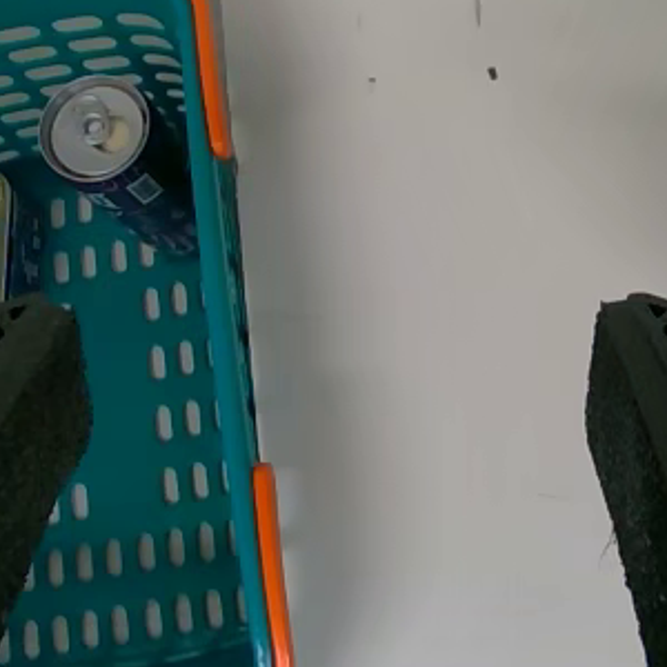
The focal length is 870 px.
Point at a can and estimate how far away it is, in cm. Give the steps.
Pixel: (107, 141)
Endpoints: (98, 206), (165, 123)
Size in pixels = sqrt((165 - 98)^2 + (206 - 123)^2) = 107 px
Real size ≈ 5.2 cm
Distance = focal length * real size / size in pixels = 870 * 5.2 / 107 = 42.3 cm
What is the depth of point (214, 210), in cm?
34.2
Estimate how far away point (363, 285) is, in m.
0.395
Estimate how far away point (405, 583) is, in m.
0.363
